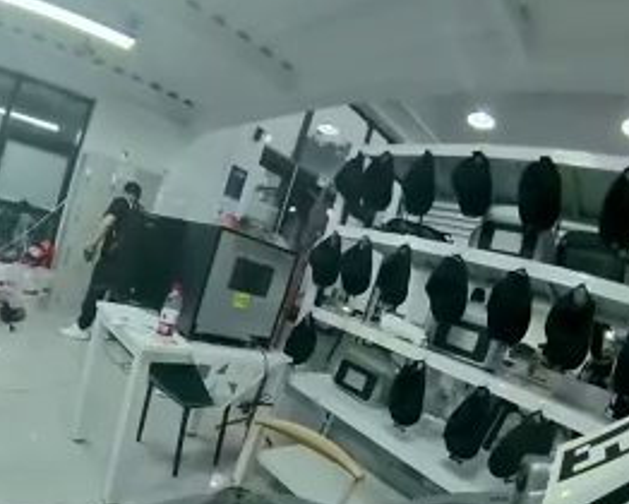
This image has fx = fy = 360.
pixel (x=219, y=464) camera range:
1.69 m
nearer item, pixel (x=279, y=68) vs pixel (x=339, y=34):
pixel (x=339, y=34)
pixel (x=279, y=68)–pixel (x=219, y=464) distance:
3.14 m
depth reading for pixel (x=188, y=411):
1.50 m
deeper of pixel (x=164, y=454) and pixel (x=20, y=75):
pixel (x=20, y=75)
